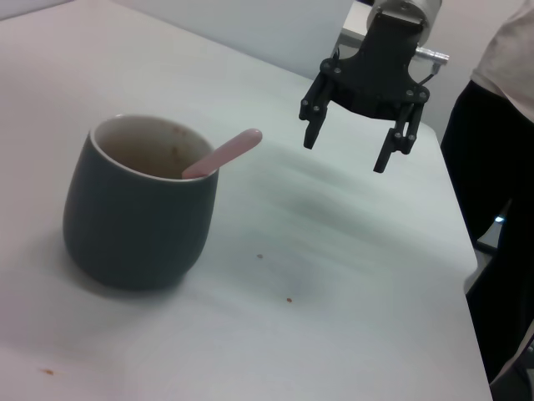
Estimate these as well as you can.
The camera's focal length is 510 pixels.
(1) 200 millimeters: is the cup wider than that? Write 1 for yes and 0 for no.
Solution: 0
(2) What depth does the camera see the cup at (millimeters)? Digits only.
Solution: 281
